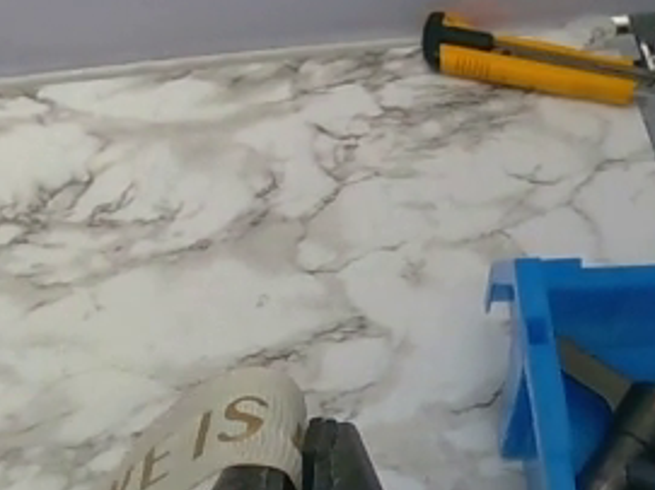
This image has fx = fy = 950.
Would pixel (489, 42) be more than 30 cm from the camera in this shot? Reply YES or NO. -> YES.
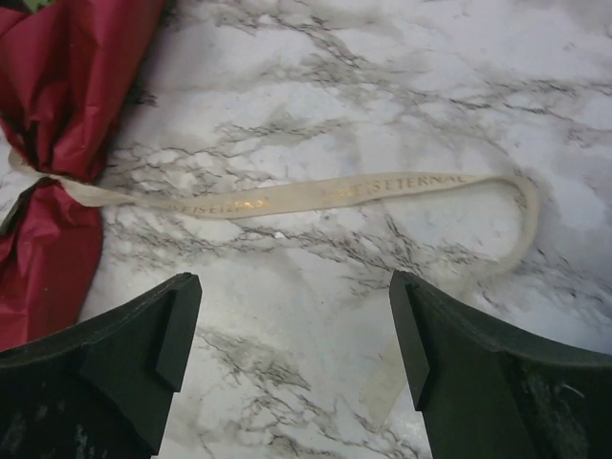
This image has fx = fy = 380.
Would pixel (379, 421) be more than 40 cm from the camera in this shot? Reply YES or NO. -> NO.
